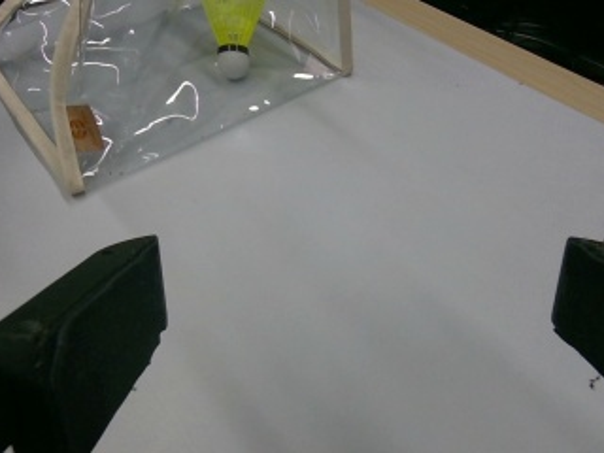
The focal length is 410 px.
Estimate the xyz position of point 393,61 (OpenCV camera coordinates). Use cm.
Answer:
(8.7, -15.7, 38.4)

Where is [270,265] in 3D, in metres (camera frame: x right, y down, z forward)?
(-0.018, 0.023, 0.246)

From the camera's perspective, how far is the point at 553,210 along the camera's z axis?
0.27 m

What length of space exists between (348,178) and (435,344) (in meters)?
0.13

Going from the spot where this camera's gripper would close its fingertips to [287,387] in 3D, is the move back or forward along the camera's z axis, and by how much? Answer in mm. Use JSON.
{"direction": "forward", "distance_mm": 90}

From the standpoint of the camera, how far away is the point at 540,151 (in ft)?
1.00

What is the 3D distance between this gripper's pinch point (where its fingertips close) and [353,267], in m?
0.14

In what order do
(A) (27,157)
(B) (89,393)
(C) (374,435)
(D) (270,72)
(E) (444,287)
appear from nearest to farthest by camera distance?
(B) (89,393) < (C) (374,435) < (E) (444,287) < (A) (27,157) < (D) (270,72)

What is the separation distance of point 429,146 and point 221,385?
22.3 cm

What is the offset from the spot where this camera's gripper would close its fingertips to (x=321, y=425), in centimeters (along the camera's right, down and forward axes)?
(-0.5, 8.7, 7.9)

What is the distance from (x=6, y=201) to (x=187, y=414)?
195 mm

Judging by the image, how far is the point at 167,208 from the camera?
27.5 cm

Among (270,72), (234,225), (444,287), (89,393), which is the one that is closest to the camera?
(89,393)

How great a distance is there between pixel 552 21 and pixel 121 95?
191.9 centimetres

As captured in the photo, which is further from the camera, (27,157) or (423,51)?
(423,51)

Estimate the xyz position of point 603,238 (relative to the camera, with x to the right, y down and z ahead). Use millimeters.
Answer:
(194, 8, 253)

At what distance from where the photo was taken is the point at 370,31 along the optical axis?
16.57 inches

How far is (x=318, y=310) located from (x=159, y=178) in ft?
0.49

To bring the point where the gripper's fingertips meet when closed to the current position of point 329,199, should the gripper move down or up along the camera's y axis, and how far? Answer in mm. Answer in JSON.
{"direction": "up", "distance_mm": 25}

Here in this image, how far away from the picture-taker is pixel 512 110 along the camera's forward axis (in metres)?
0.34

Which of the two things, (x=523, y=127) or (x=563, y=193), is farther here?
(x=523, y=127)

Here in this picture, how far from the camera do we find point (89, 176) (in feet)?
0.96

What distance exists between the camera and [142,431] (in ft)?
0.63

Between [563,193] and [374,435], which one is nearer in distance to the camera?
[374,435]

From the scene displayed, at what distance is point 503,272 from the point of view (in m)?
0.24

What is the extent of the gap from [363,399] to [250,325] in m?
0.07

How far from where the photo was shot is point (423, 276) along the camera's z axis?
239 millimetres
